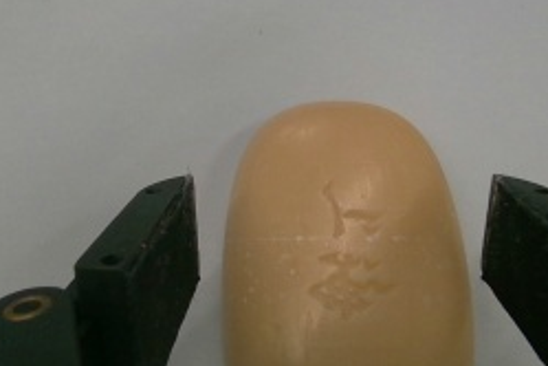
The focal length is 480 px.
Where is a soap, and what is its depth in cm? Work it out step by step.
Location: (346, 309)
Edges: (223, 273), (465, 273)
Span in the image = 465 − 223 = 242 px
Actual span ≈ 4.7 cm
Distance from the camera = focal length × actual span / span in the image = 480 × 4.7 / 242 = 9.3 cm
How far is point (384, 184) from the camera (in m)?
0.10
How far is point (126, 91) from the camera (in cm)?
15.5
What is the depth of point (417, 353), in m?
0.08
